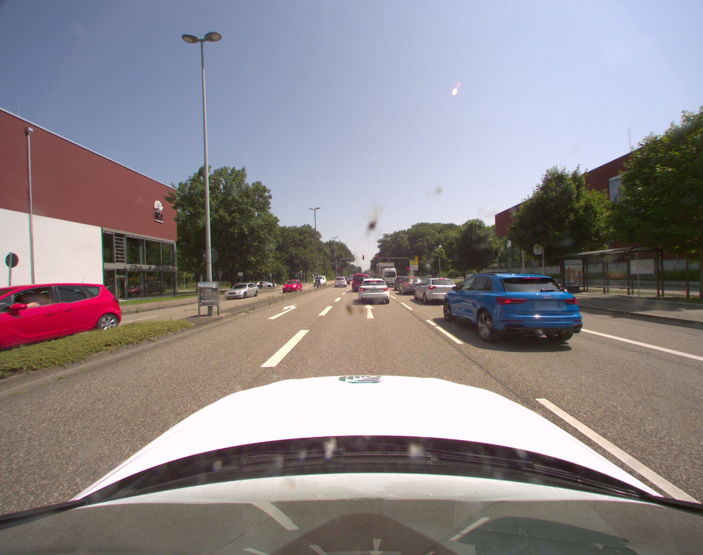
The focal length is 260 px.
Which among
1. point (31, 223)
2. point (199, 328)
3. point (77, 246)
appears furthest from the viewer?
point (77, 246)

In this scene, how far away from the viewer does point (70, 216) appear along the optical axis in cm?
2299

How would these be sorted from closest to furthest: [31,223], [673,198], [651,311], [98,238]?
[651,311], [673,198], [31,223], [98,238]

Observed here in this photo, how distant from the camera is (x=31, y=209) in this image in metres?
20.2

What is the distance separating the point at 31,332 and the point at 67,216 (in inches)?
987

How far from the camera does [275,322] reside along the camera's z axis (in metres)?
8.82

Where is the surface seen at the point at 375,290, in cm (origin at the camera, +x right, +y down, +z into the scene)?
(103, 78, 1425)

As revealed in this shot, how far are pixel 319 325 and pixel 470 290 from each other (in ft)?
14.8

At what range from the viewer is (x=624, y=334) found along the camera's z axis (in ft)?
21.4

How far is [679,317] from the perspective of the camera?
7.84 metres

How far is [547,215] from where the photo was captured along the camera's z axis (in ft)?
59.5

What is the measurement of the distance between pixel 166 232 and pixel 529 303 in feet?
133

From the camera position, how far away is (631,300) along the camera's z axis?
11.5 metres

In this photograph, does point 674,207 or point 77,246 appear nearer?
point 674,207

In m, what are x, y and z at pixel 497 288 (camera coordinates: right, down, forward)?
(3.19, 0.27, 5.94)

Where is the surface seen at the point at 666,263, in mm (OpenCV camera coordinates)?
(24505, -983, 20762)

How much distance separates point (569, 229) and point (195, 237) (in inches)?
1345

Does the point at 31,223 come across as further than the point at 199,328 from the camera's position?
Yes

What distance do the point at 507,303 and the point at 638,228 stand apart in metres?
11.7

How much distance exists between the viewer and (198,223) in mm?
26690

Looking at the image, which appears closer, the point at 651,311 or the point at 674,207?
the point at 651,311

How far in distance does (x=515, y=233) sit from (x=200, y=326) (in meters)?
20.9

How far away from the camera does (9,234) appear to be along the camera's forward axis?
62.0 feet
